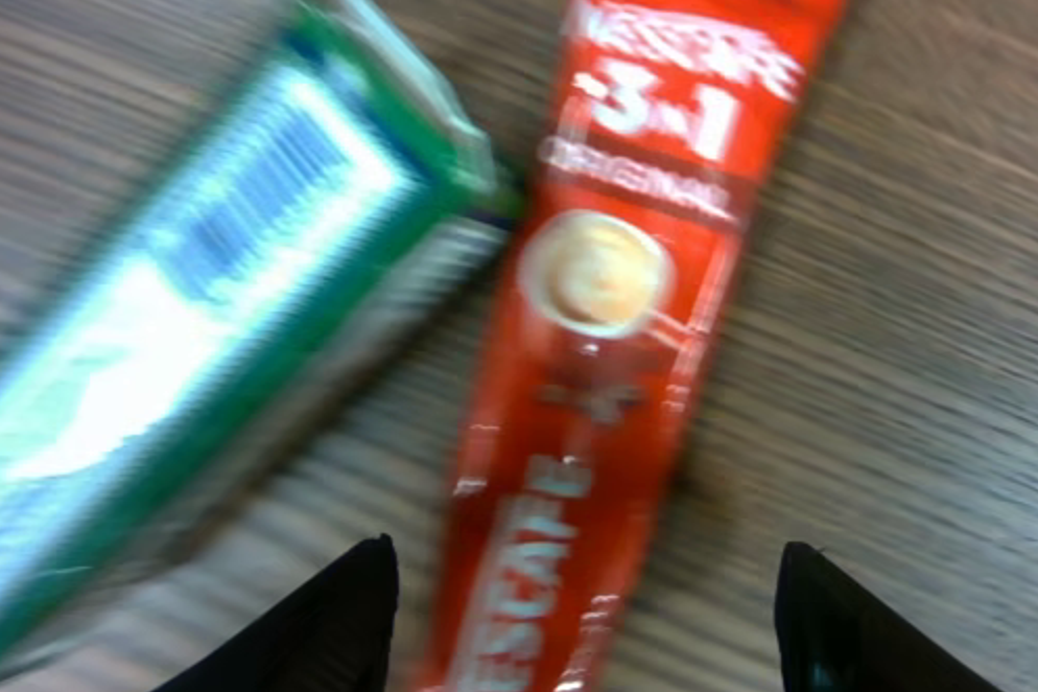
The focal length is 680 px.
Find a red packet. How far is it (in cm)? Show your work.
Position in the image: (700, 24)
Edge pixels: (505, 283), (707, 350)
Apparent size = √((707 − 505)² + (350 − 283)²) = 213 px
Real size ≈ 2.9 cm
Distance = focal length × real size ÷ apparent size = 680 × 2.9 ÷ 213 = 9.3 cm
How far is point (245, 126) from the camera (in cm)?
6.9
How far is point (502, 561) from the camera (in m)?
0.096
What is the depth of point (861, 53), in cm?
9.6
